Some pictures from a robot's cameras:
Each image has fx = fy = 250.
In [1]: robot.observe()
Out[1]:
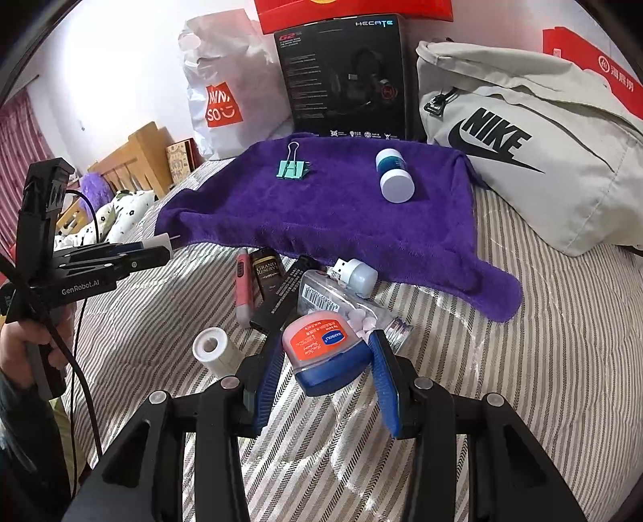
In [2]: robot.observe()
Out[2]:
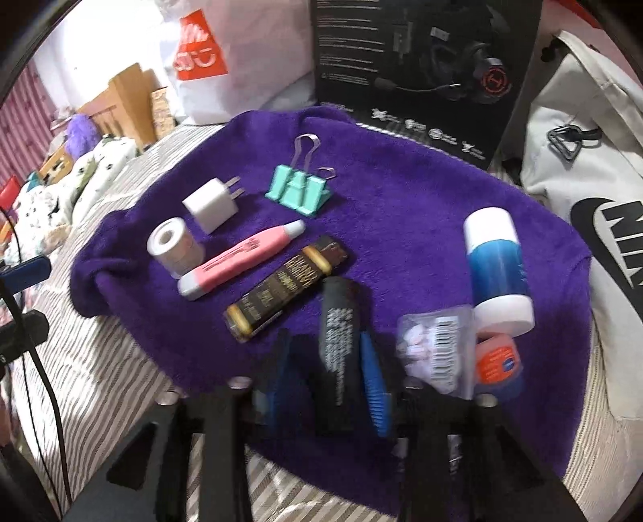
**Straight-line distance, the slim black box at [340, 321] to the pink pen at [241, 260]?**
69 millimeters

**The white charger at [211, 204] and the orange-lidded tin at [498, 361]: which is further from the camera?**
the white charger

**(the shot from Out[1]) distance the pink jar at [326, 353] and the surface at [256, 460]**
98 millimeters

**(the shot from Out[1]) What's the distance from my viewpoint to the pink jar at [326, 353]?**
103 millimeters

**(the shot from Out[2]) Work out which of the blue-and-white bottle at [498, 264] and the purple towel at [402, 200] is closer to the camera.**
the blue-and-white bottle

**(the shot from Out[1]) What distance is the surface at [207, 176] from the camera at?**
417 millimeters

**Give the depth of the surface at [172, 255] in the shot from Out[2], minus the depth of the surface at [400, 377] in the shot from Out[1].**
54 millimeters

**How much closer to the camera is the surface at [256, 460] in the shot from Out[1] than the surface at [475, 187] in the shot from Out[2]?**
28 millimeters

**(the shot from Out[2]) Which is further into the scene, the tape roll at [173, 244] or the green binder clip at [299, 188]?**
the green binder clip

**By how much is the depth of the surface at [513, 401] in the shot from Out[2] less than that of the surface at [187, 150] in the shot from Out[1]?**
567 millimeters

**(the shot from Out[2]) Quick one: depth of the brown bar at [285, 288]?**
132 millimeters

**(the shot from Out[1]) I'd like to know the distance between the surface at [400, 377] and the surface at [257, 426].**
50 millimeters

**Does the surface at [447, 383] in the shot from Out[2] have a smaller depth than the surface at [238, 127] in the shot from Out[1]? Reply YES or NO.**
YES

